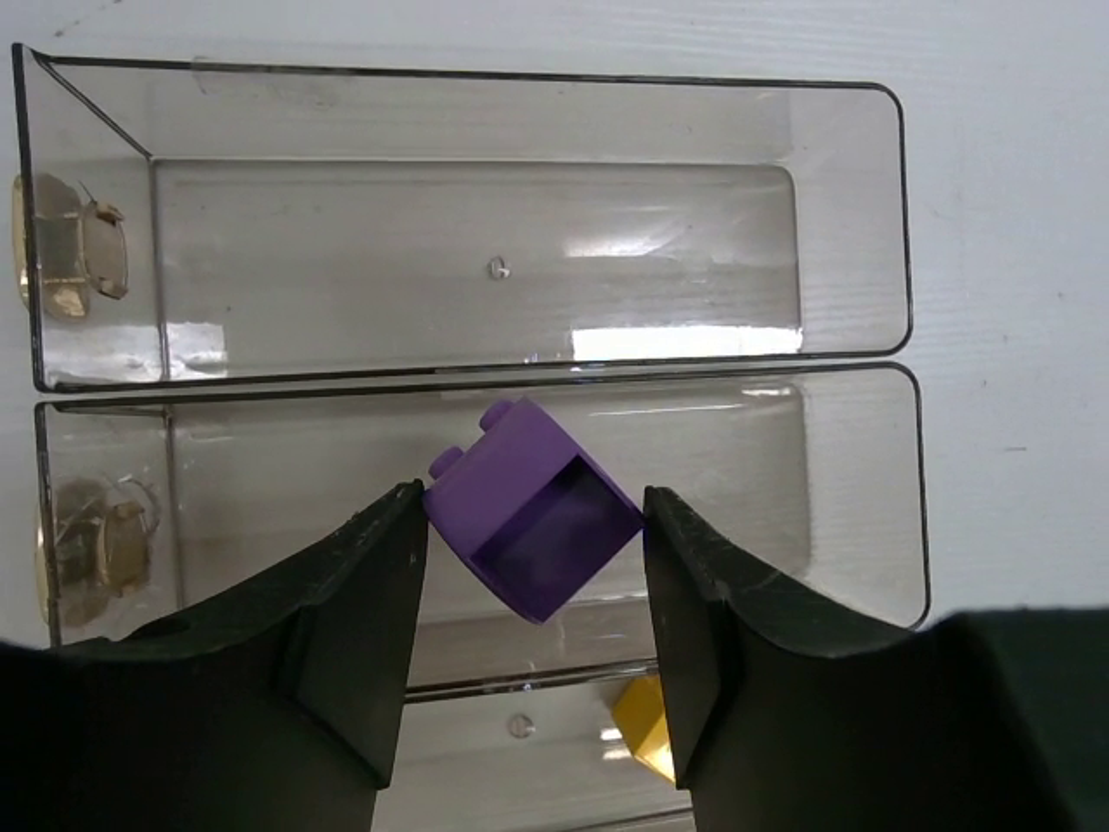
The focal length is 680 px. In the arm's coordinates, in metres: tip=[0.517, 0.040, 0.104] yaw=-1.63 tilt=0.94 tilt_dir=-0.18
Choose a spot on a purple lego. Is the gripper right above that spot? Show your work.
Purple lego: pixel (529, 512)
Where the gripper would land: (532, 499)
Offset right in the picture ≈ -0.001 m
Offset up in the picture ≈ -0.002 m
Picture right, in the arm's axes = (cos(yaw), sin(yaw)) = (cos(-1.63), sin(-1.63)) = (-0.059, -0.998)
Picture up, in the arm's axes = (-sin(yaw), cos(yaw)) = (0.998, -0.059)
Move = offset right * picture right + offset up * picture up = -0.001 * (-0.059, -0.998) + (-0.002) * (0.998, -0.059) = (-0.002, 0.001) m
Goal = tip + move = (0.517, 0.040) + (-0.002, 0.001) = (0.515, 0.041) m
Distance to move = sqrt((-0.002)^2 + 0.001^2) = 0.002 m
Lined up (within 0.02 m)? 0.002 < 0.02, so yes
